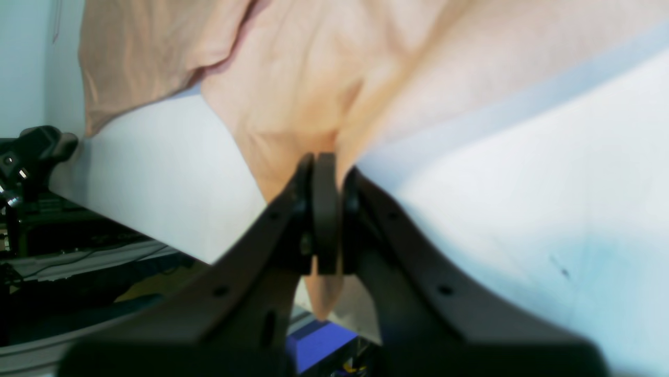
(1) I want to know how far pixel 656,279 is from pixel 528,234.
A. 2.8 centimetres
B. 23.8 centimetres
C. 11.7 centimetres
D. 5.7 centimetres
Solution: A
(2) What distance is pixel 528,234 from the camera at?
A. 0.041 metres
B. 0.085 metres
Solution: B
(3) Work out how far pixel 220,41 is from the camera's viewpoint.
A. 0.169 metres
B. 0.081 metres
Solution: A
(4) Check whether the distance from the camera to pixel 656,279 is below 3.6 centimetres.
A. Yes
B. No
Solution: B
